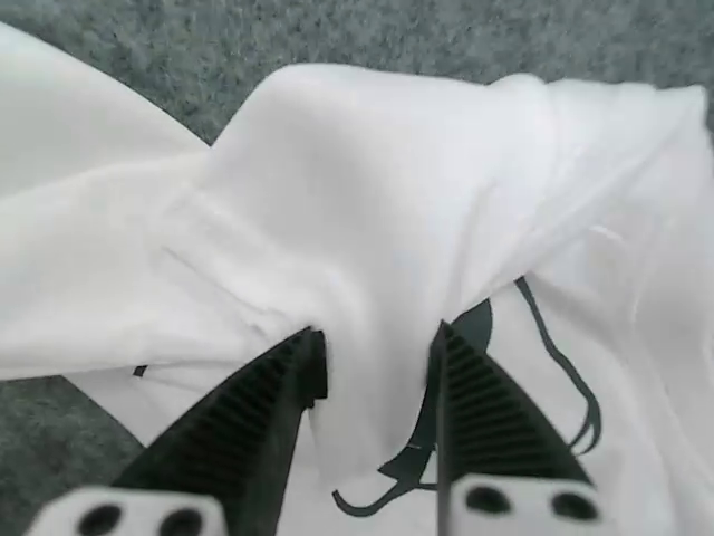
A string stretched from the spot at column 587, row 514 to the spot at column 239, row 201 would measure 11 cm.
The range from the camera to the spot at column 239, row 201 is 14 cm.
The real-world distance between the spot at column 26, row 413 and the spot at column 189, row 249 is approximately 9 cm.
The estimated distance from the spot at column 39, row 78 to the spot at column 78, row 469 is 13 cm.
The spot at column 26, row 413 is at a depth of 17 cm.
From the look of it, the spot at column 39, row 78 is 13 cm from the camera.
Comparing the spot at column 189, row 249 with the spot at column 587, row 514, the nearer to the camera is the spot at column 587, row 514.
